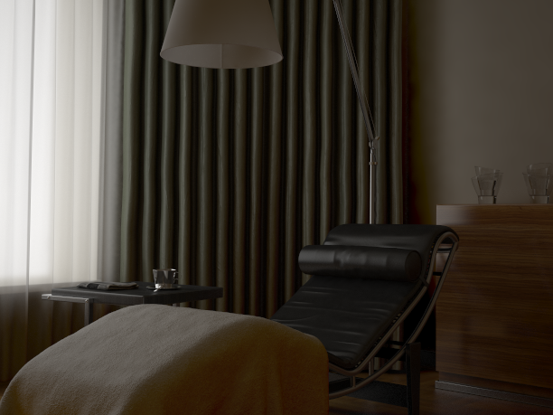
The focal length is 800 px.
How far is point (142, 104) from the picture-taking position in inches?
171

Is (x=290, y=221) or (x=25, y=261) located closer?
(x=25, y=261)

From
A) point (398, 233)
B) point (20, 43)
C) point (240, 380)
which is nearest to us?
point (240, 380)

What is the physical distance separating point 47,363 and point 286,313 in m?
1.14

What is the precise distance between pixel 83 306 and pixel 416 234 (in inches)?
72.1

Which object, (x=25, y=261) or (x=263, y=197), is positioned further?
(x=263, y=197)

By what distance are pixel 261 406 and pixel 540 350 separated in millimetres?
1656

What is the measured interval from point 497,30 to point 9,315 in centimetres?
286

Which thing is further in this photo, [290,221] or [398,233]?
[290,221]

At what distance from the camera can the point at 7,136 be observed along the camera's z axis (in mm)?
3857

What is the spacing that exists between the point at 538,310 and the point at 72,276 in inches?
90.1

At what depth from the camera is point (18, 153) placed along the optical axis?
12.8ft

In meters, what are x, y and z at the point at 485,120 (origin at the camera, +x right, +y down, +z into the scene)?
(1.12, -0.46, 4.22)

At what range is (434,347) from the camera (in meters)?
4.42

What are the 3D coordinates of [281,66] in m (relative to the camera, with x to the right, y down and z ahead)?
(0.03, -0.77, 4.34)

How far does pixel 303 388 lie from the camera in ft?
8.54

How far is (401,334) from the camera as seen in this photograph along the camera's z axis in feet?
14.0

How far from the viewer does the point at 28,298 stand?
3973mm

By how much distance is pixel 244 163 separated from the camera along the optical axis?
4.30m

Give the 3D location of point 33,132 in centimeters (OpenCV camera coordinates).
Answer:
(-120, -37, 398)

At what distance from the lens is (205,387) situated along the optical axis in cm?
230

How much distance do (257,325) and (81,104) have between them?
84.7 inches

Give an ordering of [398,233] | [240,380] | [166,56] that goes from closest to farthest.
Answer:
[240,380], [166,56], [398,233]
